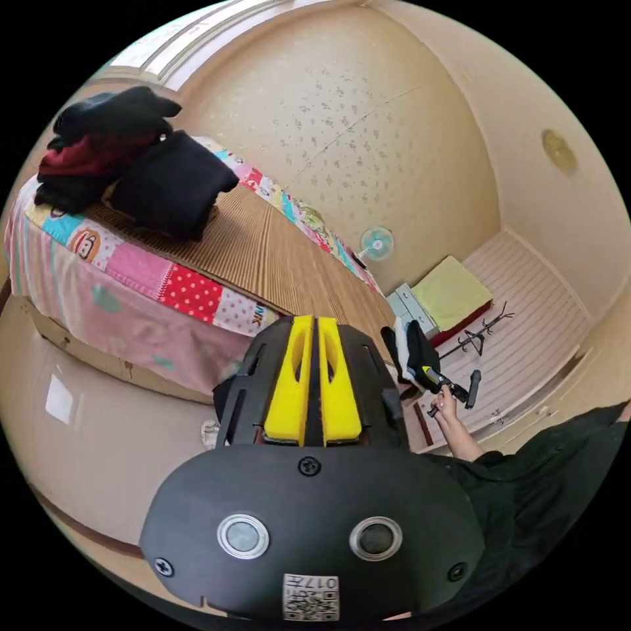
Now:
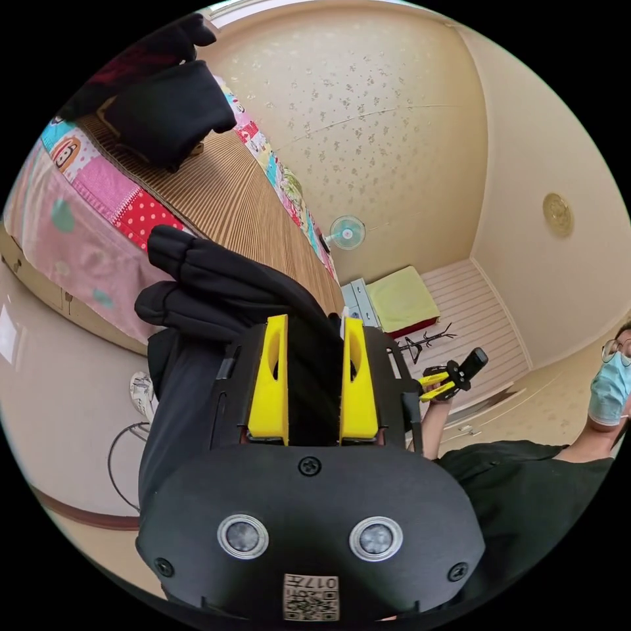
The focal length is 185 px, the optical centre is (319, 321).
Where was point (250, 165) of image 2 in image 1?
[266, 211]
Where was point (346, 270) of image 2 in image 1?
[387, 280]
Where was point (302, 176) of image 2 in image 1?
[317, 204]
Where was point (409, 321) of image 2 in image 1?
[464, 313]
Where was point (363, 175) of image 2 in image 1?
[373, 184]
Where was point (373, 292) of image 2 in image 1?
[420, 294]
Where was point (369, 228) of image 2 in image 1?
[396, 232]
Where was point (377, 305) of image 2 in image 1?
[428, 306]
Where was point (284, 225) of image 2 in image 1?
[315, 255]
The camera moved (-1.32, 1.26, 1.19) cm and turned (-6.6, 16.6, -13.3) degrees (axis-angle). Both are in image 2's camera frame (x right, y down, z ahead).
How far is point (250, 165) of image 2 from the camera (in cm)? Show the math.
Same point in image 1: (266, 211)
Lens distortion: too large to triangulate
Depth by eye ≈ 67.1 cm
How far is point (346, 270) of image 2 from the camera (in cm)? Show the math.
Same point in image 1: (387, 280)
Lens distortion: small
Corrected for the turn = (387, 280) rotated by (6.6, -16.6, 13.3) degrees = (342, 271)
Shift in x = 342 - 346 = -4 px, too small to triangulate
Depth by eye ≈ 275.4 cm
